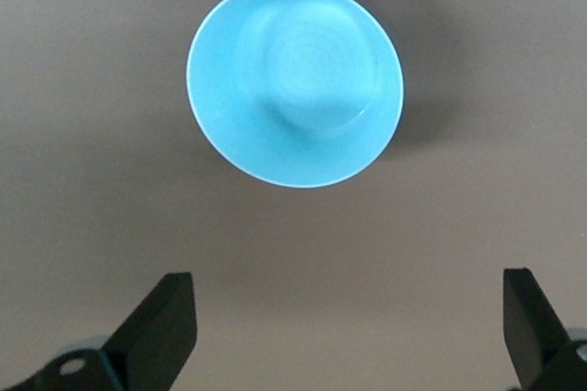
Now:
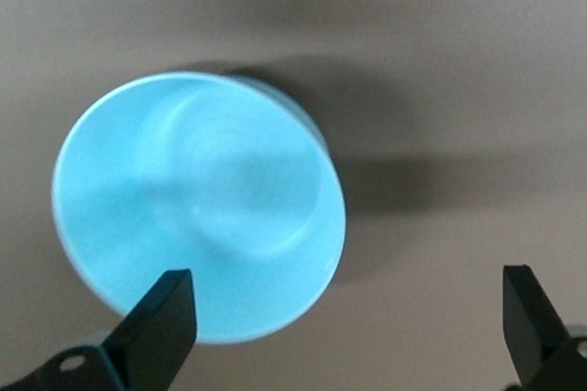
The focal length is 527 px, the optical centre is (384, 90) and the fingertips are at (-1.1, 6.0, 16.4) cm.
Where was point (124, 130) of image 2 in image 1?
[230, 33]
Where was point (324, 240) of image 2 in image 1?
[374, 127]
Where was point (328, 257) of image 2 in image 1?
[377, 140]
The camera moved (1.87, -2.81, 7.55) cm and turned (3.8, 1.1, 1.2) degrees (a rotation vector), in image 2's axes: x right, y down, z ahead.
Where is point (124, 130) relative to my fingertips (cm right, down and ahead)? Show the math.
Same point in image 1: (230, 33)
Lens distortion: small
With the camera's turn undone = (230, 33) rotated by (-3.8, -1.1, -1.2) degrees = (219, 71)
Disparity in x = 219 - 124 = 95 px
Pixels from centre = 219 - 384 = -165 px
Depth = (focal length × move right - pixels from centre × move ahead) / disparity = (527 × 1.87 - (-165) × 7.55) / 95 = (985.49 - (-1245.75)) / 95 = 2231.24 / 95 = 23.5 cm
Right of the camera ≈ -11.8 cm
Down from the camera ≈ 1.8 cm
From the fingertips = (right, down, depth) - fingertips = (-11.8, 1.8, 23.5) - (-1.1, 6.0, 16.4) = (-10.7, -4.2, 7.1) cm
Would closing now pinch that exact spot? no
